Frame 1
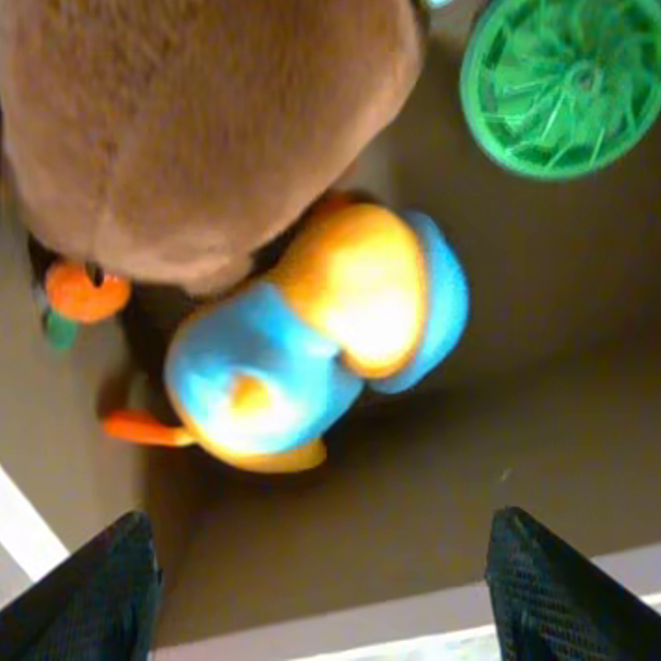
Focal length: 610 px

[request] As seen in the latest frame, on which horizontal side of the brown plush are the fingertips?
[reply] right
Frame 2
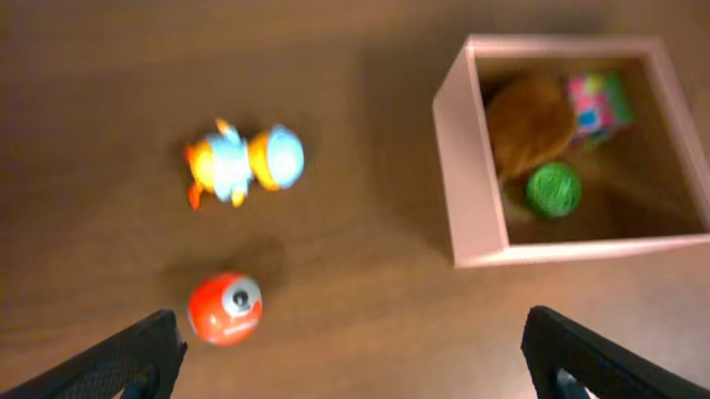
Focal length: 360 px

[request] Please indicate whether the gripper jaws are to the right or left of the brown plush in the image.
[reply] left
